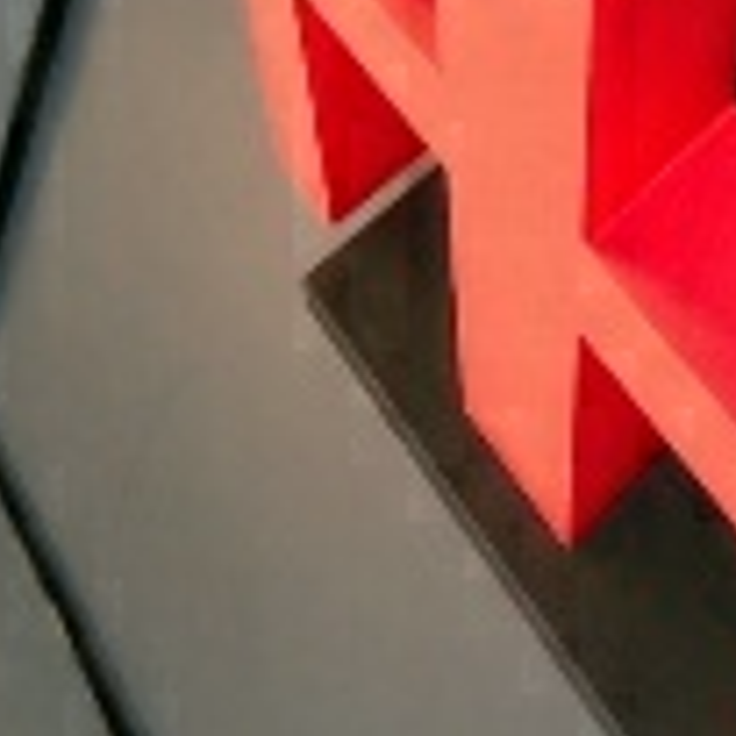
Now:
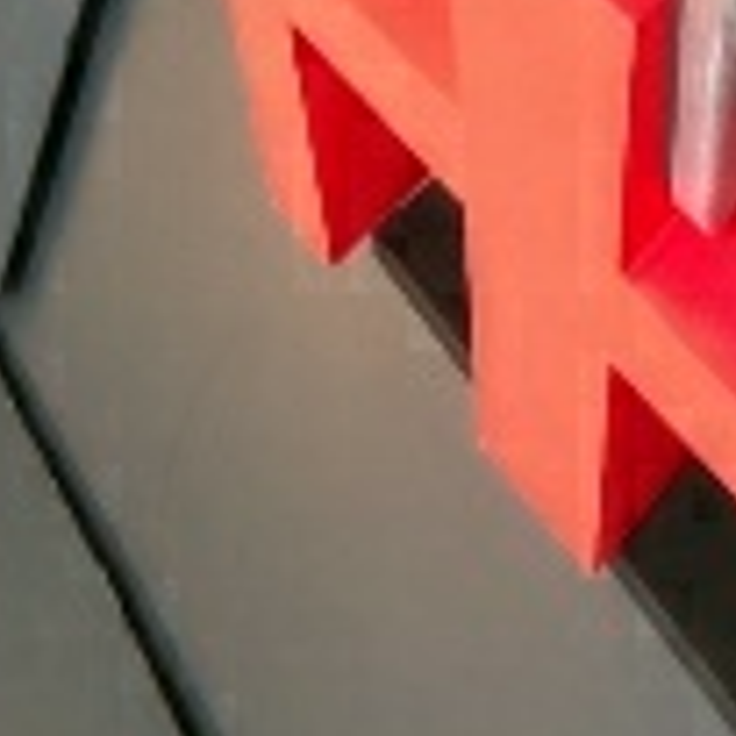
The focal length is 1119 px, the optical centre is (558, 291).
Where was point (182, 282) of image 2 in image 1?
[132, 318]
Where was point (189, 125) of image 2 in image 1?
[140, 160]
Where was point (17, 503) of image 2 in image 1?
out of view
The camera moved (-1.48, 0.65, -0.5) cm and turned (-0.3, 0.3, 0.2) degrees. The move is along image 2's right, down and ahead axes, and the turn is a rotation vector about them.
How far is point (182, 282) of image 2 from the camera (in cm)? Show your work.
In image 1: (132, 318)
Lens distortion: small
Without the rotation = (132, 318) rotated by (0.3, -0.3, -0.2) degrees = (125, 314)
Parallax in x = 125 − 182 = -57 px
Pixels from centre = 125 − 558 = -433 px
Depth = (focal length × move right − pixels from centre × move ahead) / parallax = (1119 × (-1.48) − (-433) × (-0.5)) / (-57) = (-1656.12 − 216.5) / (-57) = -1872.62 / (-57) = 32.9 cm
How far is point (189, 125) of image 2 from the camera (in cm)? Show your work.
In image 1: (140, 160)
Lens distortion: small, but non-square pixels can throw off triangulation
Depth ≈ 32.1 cm
